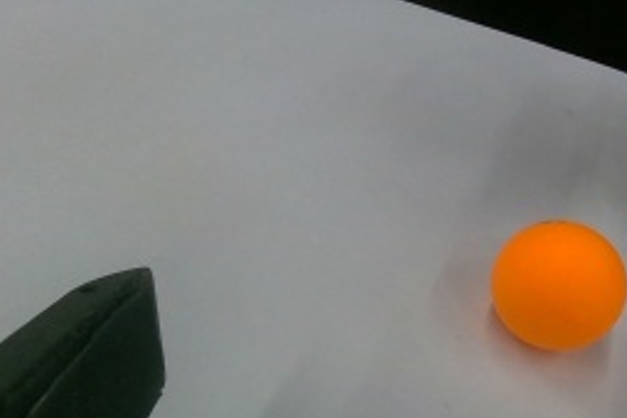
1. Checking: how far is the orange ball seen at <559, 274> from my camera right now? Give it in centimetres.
The camera is 15.2 centimeters from the orange ball seen at <559, 274>.
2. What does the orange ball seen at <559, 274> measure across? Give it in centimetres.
Around 3.7 centimeters, I'd say.
